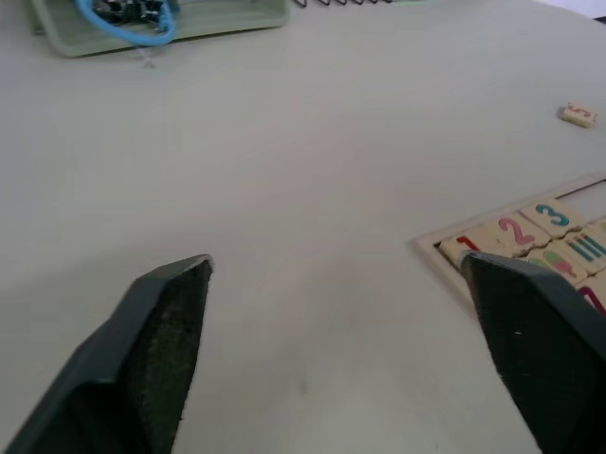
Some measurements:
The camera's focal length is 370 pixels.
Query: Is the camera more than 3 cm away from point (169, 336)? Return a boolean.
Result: true
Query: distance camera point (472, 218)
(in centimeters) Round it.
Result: 24 cm
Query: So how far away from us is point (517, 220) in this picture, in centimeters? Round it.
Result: 24 cm
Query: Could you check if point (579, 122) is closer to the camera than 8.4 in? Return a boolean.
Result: false
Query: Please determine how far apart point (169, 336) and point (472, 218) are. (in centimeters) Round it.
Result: 22 cm
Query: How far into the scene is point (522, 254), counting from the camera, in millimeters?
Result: 216 mm
